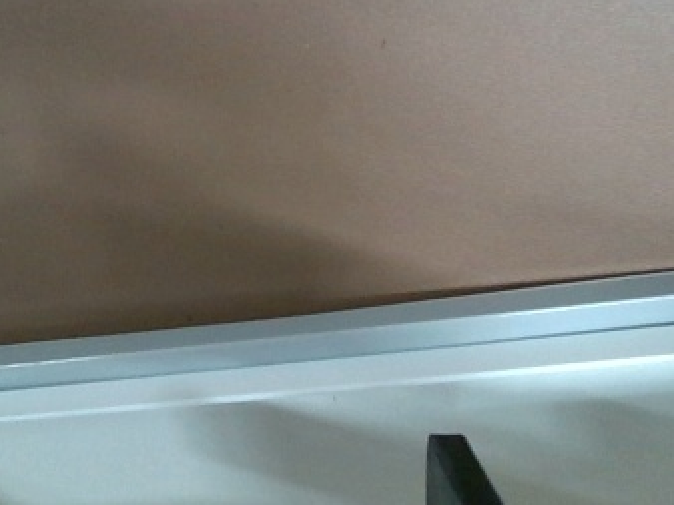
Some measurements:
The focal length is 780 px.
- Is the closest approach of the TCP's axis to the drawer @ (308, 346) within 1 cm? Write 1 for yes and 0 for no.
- 0
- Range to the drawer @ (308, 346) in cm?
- 19.8 cm
